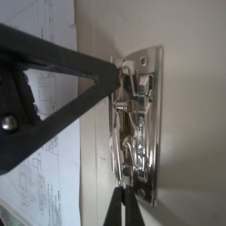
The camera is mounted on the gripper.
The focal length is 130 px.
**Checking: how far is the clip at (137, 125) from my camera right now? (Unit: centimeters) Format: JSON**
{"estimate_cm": 8.9}

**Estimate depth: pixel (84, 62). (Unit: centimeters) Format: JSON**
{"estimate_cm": 7.9}

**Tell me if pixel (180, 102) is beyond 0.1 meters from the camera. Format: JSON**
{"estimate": false}

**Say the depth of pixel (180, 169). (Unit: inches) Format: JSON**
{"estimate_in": 3.0}

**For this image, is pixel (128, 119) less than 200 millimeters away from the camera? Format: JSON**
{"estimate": true}

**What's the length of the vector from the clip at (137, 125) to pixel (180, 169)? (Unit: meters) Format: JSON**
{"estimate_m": 0.038}

